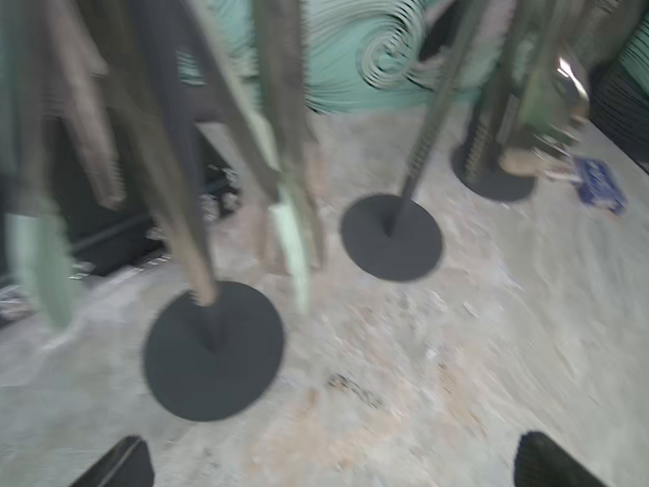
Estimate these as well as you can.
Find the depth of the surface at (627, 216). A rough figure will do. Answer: about 58 cm
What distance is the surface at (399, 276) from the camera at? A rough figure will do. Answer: about 47 cm
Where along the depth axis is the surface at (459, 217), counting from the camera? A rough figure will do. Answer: about 54 cm
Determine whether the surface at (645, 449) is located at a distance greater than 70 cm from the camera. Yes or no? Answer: no
